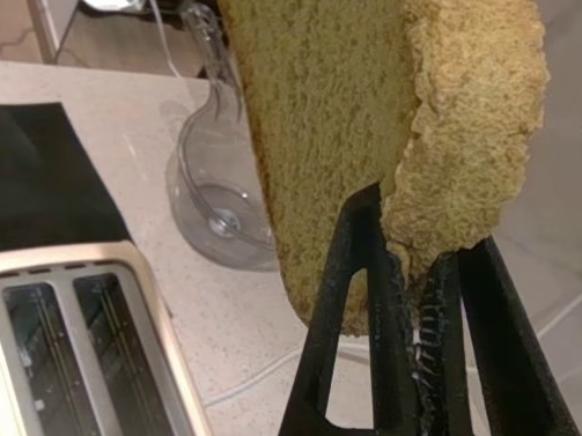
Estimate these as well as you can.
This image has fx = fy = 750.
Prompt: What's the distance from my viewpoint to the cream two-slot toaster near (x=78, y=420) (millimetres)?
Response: The cream two-slot toaster near (x=78, y=420) sits about 414 millimetres away.

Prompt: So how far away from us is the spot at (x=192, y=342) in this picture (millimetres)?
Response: 663 millimetres.

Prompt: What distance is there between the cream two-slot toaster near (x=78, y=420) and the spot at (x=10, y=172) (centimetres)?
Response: Around 31.6 centimetres, point to point.

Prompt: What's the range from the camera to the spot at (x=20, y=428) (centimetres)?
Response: Somewhere near 39.9 centimetres.

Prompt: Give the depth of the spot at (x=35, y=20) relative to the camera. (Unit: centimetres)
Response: 185.7 centimetres, roughly.

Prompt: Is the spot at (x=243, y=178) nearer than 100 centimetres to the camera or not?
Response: Yes

